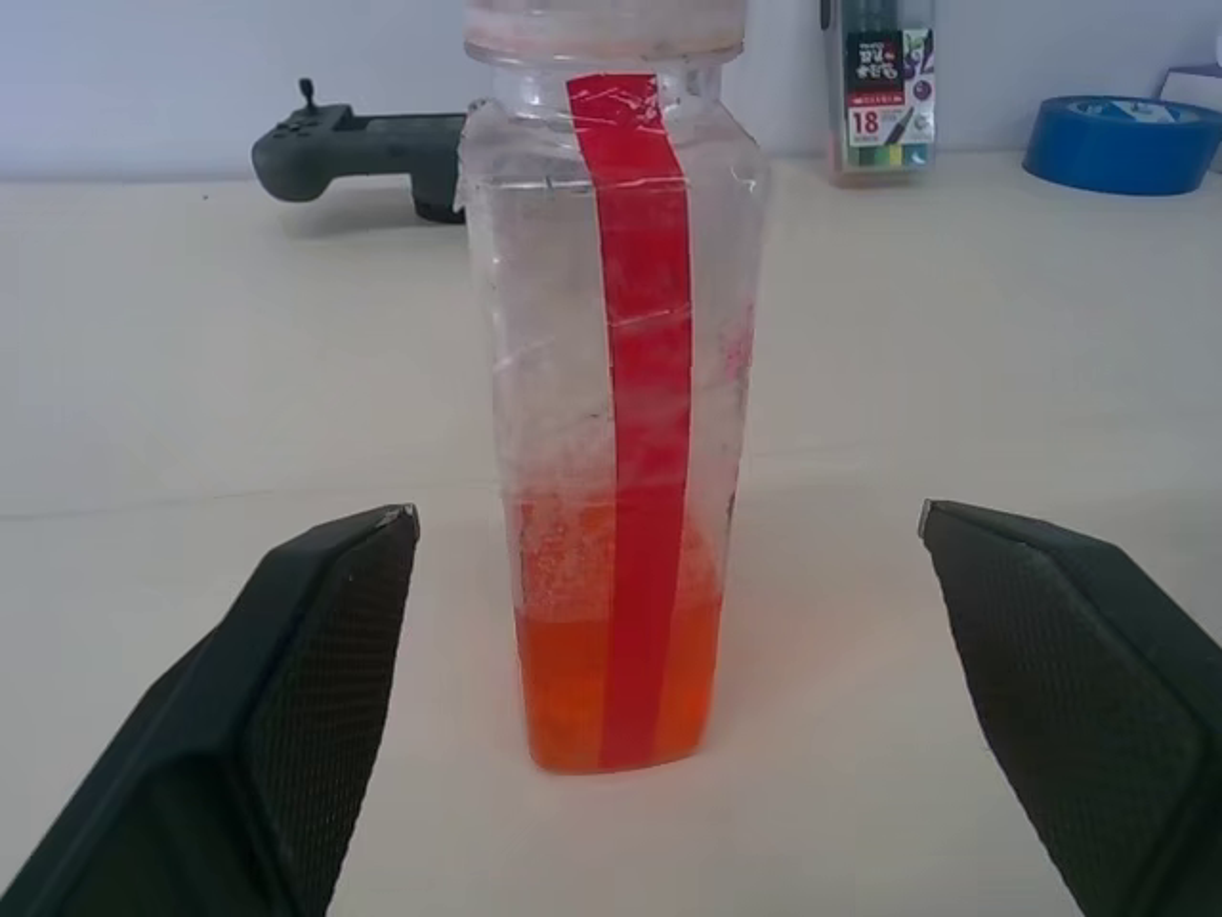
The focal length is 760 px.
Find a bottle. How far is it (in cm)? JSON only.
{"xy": [617, 190], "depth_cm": 10.3}
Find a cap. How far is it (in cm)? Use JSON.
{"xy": [506, 29], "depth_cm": 10.5}
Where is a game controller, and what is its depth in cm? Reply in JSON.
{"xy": [319, 144], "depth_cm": 42.4}
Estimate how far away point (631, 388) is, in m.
0.119
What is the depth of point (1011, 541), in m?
0.081
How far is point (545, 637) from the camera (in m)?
0.147
